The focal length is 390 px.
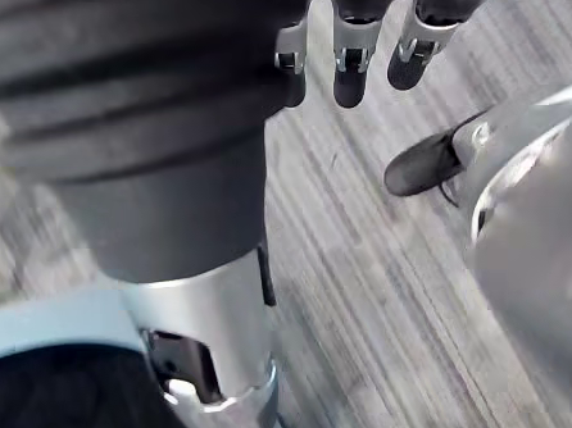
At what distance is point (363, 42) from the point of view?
15.3 cm

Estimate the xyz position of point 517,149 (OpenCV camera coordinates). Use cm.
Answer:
(10.1, -2.8, 16.8)

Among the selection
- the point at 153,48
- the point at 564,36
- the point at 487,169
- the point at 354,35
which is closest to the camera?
the point at 153,48

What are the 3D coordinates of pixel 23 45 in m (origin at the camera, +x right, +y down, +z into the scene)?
(-0.030, -0.020, 0.045)

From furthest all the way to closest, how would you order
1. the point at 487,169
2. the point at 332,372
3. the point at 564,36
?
the point at 332,372 → the point at 564,36 → the point at 487,169

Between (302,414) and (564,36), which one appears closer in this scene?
(564,36)

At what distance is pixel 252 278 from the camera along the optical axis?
0.073 m

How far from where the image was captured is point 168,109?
0.165 ft

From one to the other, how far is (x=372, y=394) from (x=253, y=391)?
644 millimetres

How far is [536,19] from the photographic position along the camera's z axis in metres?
0.519

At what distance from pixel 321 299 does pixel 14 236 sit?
706mm

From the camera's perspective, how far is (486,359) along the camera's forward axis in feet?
1.928

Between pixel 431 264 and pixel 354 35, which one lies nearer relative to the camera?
pixel 354 35

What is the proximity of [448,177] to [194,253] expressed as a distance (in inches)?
21.06

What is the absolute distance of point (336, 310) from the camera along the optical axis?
2.157ft

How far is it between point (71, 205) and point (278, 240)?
0.620 m

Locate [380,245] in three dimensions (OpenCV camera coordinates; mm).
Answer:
(149, 49, 622)

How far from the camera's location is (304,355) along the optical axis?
68.5 cm

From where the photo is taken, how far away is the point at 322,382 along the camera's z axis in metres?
0.679

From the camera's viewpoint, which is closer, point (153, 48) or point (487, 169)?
point (153, 48)

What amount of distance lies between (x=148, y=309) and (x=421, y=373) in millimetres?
644

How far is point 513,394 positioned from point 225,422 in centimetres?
64.5

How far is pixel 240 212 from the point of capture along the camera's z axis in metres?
0.065
